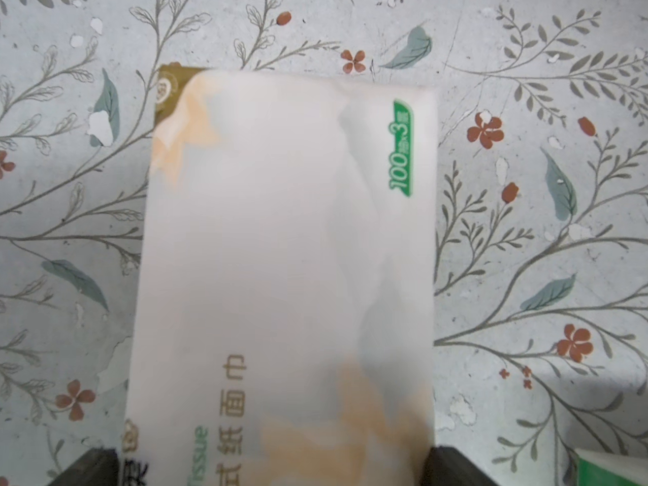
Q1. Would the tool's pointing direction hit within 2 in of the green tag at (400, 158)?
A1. no

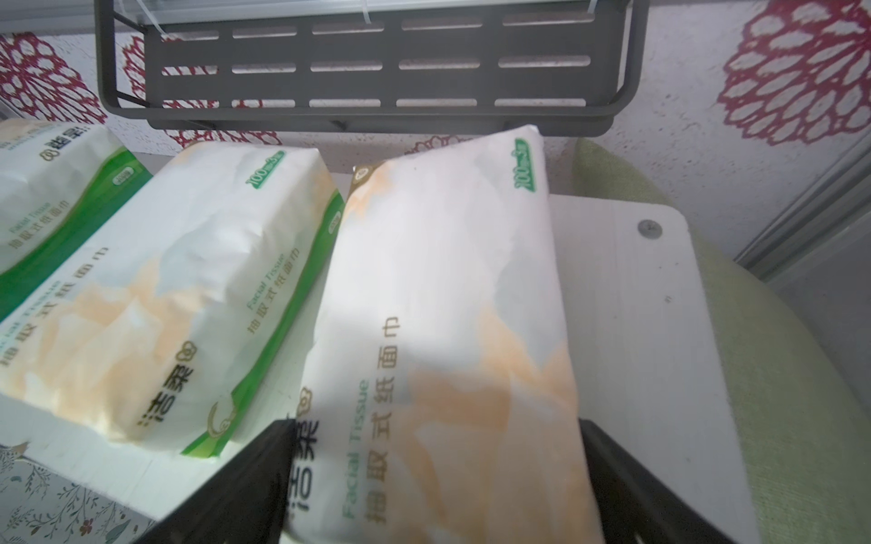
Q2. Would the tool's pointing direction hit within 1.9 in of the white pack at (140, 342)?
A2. no

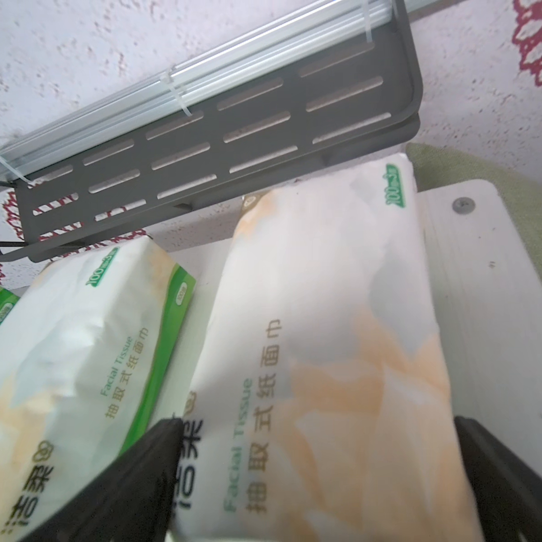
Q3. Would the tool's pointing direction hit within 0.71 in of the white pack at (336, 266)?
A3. no

